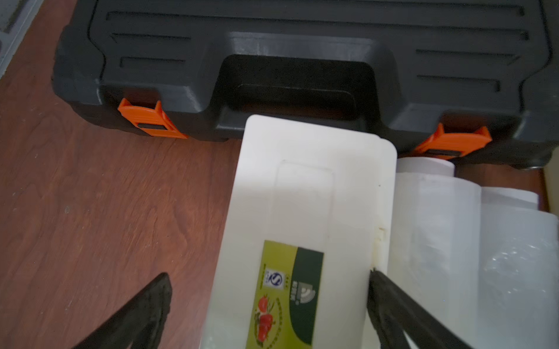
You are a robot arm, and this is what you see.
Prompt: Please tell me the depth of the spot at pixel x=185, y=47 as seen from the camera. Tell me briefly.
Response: The spot at pixel x=185, y=47 sits 129 millimetres from the camera.

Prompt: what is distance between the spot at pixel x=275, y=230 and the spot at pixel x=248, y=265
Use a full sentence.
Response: Between the spot at pixel x=275, y=230 and the spot at pixel x=248, y=265, the distance is 20 millimetres.

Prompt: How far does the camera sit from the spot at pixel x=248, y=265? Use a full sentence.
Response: From the viewpoint of this photo, the spot at pixel x=248, y=265 is 96 millimetres away.

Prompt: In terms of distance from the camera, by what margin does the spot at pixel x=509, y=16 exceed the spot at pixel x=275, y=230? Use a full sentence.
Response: Seen from the camera, the spot at pixel x=509, y=16 lies further off than the spot at pixel x=275, y=230 by about 36 millimetres.

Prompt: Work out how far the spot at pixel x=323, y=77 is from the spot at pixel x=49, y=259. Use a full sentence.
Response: The 3D distance between the spot at pixel x=323, y=77 and the spot at pixel x=49, y=259 comes to 286 millimetres.

